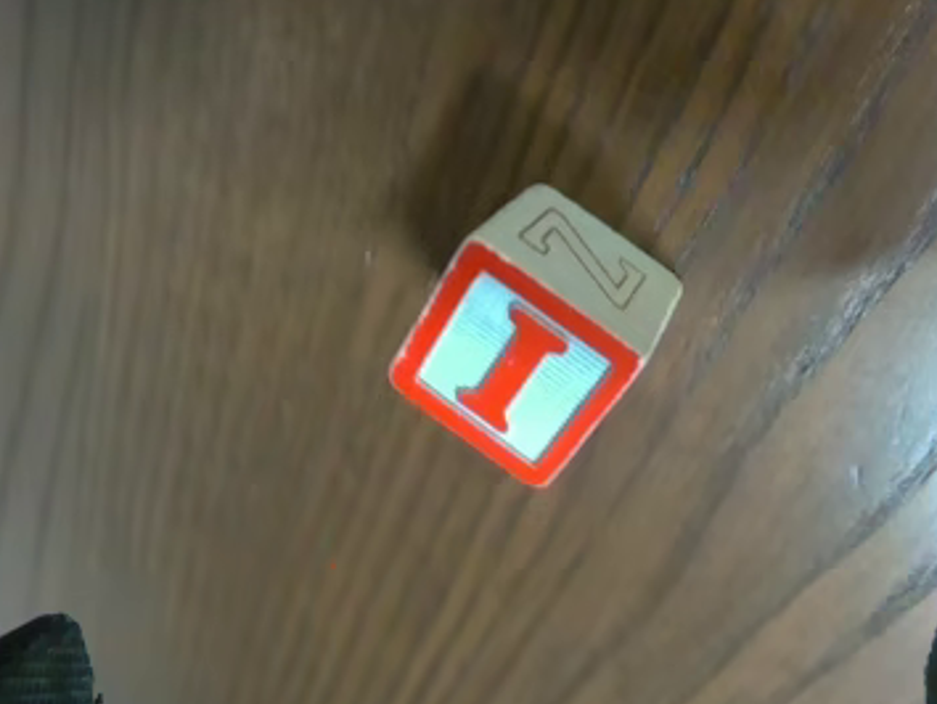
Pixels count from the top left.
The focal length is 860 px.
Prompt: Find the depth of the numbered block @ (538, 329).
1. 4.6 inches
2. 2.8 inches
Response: 1.

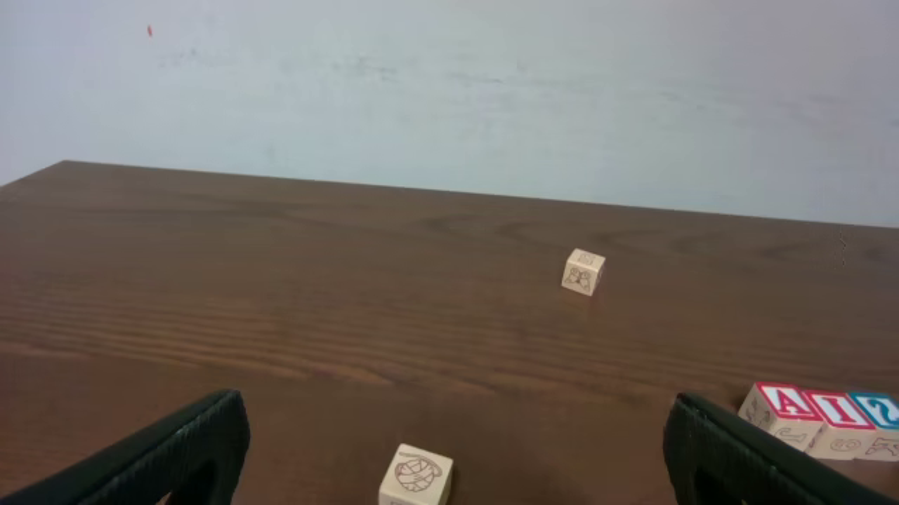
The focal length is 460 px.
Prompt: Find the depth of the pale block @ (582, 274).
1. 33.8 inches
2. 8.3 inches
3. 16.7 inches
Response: 3.

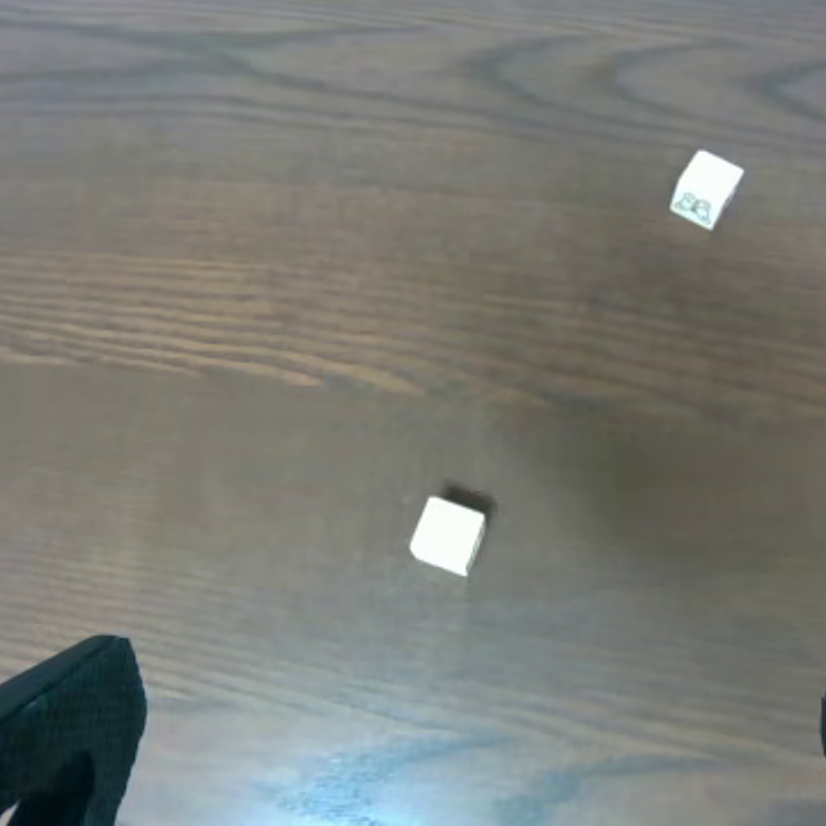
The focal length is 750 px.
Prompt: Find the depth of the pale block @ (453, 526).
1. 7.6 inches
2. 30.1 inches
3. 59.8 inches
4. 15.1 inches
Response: 4.

